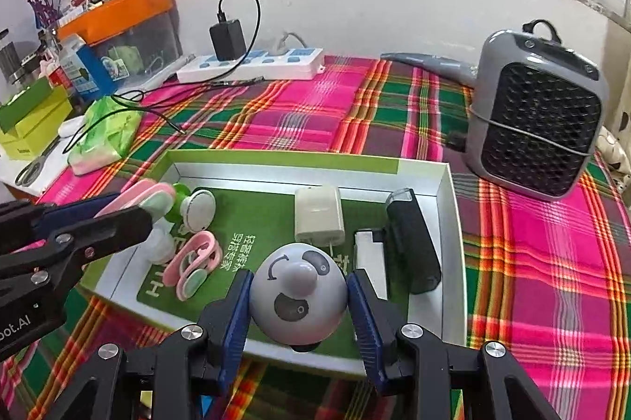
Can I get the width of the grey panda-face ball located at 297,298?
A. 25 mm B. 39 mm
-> B
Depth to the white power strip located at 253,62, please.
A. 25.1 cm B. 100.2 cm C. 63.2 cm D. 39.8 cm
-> D
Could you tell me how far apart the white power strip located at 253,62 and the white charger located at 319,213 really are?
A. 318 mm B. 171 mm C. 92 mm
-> A
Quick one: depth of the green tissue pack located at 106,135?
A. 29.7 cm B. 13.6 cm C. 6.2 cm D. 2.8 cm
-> A
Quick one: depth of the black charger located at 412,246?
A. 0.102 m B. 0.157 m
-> B
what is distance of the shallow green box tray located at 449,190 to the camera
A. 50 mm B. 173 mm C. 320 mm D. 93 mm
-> B
